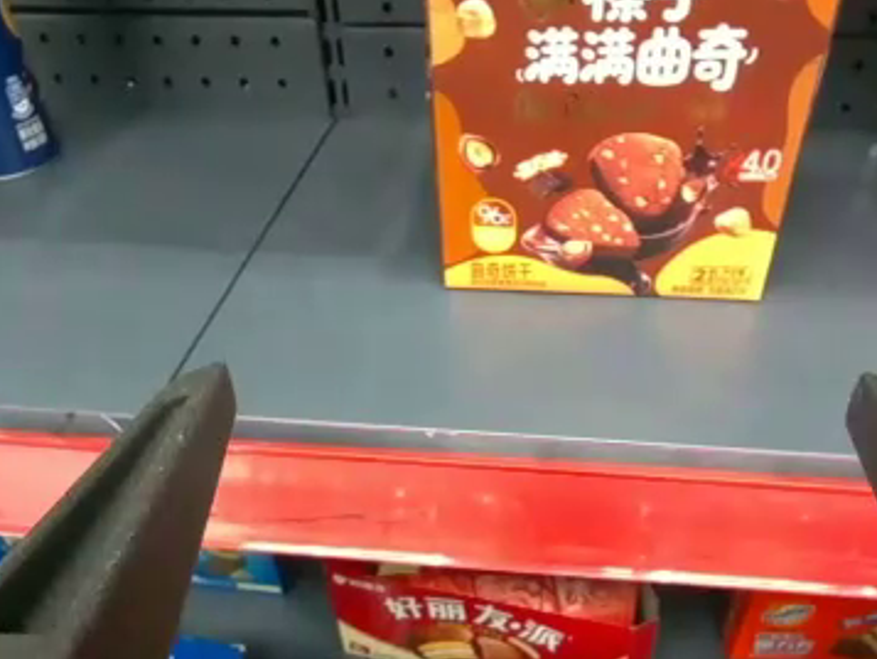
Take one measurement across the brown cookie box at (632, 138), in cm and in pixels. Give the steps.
Real span ≈ 13.3 cm
Opposite edges: (436, 138), (802, 138)
Span in the image = 802 - 436 = 366 px
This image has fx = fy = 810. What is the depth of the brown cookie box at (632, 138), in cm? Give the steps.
Distance from the camera = focal length · real span / span in the image = 810 · 13.3 / 366 = 29.4 cm
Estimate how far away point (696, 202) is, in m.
0.31
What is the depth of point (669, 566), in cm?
28.5
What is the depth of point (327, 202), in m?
0.41
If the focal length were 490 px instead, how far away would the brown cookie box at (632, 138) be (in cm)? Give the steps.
Distance from the camera = focal length · real span / span in the image = 490 · 13.3 / 366 = 17.8 cm
